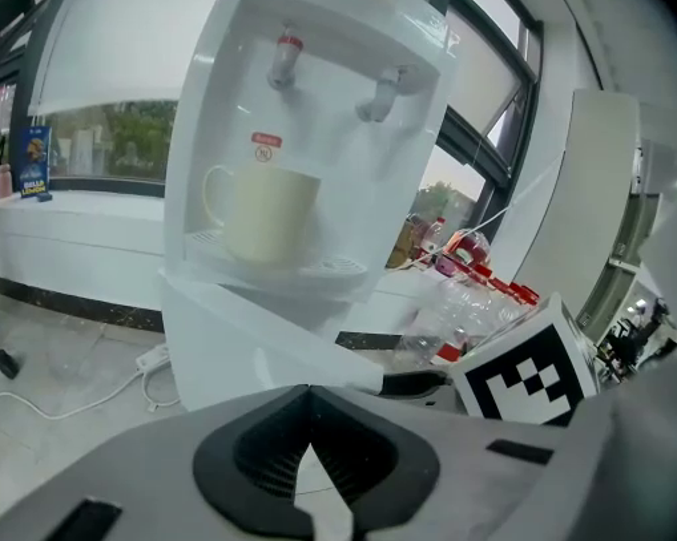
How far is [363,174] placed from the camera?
26.0cm

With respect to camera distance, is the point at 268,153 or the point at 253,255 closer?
the point at 253,255

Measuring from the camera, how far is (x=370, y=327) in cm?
79.7

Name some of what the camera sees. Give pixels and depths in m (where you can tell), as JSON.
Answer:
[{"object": "white water dispenser", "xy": [323, 108]}, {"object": "cream cup", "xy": [264, 214], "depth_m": 0.161}]

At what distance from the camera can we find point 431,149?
0.812 feet

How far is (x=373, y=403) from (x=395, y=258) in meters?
0.67

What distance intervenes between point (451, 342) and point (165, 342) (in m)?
1.01

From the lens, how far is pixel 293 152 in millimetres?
222

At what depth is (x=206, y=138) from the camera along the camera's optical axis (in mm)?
169

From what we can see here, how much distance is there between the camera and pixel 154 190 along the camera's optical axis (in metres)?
0.55

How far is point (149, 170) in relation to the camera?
0.56 m

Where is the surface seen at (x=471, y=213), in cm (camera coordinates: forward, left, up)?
(119.9, -86.2, 37.6)

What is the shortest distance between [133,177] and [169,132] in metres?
0.23

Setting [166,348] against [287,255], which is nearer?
[287,255]

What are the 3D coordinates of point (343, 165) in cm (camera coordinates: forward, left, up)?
(24.7, -0.9, 13.5)

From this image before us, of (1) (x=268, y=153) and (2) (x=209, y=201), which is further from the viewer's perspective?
(1) (x=268, y=153)

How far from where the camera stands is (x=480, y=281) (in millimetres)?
622

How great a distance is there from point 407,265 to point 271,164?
2.115 feet
